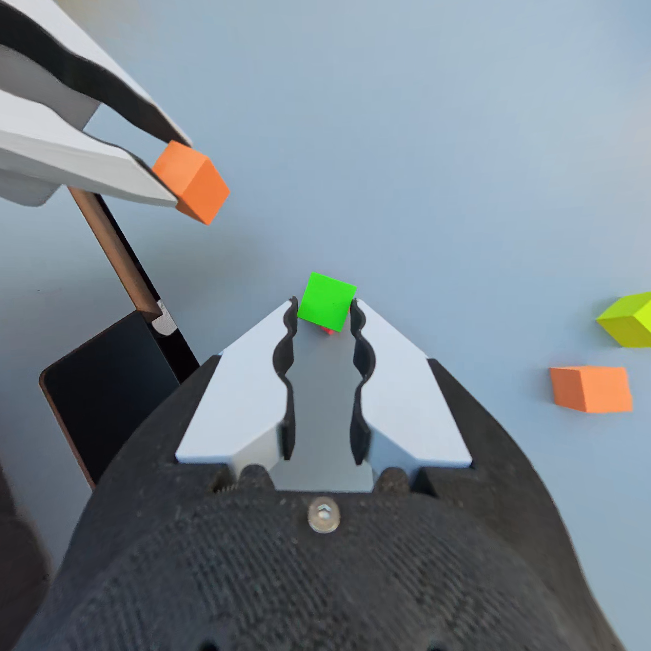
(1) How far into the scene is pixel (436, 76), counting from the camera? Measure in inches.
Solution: The camera is 8.4 in from pixel (436, 76).
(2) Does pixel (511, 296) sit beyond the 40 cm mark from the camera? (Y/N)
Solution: N.
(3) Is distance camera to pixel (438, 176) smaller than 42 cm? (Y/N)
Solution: Y.
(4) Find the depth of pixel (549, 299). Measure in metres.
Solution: Estimated at 0.194 m.
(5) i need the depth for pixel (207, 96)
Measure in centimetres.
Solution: The camera is 22.6 cm from pixel (207, 96).
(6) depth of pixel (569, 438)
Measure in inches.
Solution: Looks like 7.3 in.
